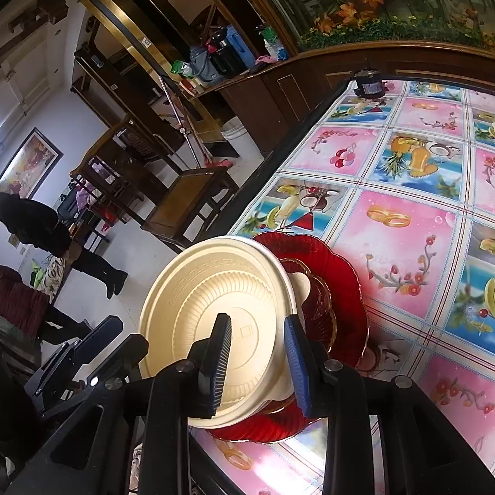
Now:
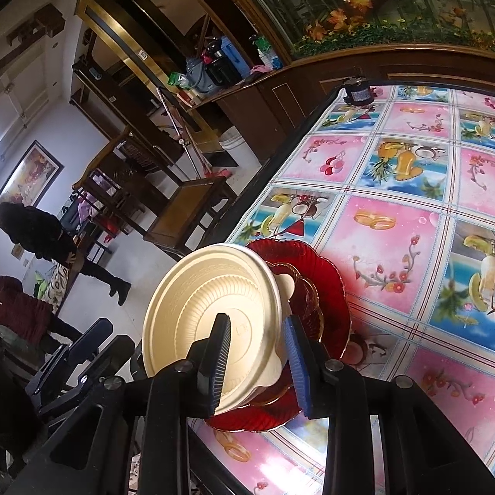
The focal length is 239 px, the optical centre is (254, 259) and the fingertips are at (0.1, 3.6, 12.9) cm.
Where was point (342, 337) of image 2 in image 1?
[357, 342]
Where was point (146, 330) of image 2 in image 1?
[142, 327]
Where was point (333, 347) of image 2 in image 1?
[346, 352]
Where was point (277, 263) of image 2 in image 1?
[285, 258]
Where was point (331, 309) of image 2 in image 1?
[344, 311]
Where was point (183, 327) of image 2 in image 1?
[182, 326]
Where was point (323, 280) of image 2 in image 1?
[335, 279]
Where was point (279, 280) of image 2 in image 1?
[293, 278]
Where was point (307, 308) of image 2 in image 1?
[318, 309]
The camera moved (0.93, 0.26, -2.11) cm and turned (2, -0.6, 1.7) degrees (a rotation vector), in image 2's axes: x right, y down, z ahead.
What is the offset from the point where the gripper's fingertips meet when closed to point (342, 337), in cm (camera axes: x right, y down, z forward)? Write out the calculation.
Same point in image 1: (357, 342)
Lens distortion: too large to triangulate
Depth ≈ 17.0 cm
Right of the camera ≈ 6.9 cm
Down from the camera ≈ 6.1 cm
From the fingertips = (right, down, depth) - fingertips = (6.9, 6.1, 17.0) - (0.1, 3.6, 12.9) = (6.8, 2.5, 4.1) cm
Would the fingertips close on that exact spot? no
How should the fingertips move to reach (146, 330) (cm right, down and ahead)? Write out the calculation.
Same point in image 1: (142, 327)
Lens distortion: too large to triangulate
Depth ≈ 21.5 cm
Right of the camera ≈ -10.8 cm
Down from the camera ≈ 7.1 cm
From the fingertips = (right, down, depth) - fingertips = (-10.8, 7.1, 21.5) - (0.1, 3.6, 12.9) = (-10.9, 3.5, 8.6) cm
Would the fingertips close on that exact spot? no
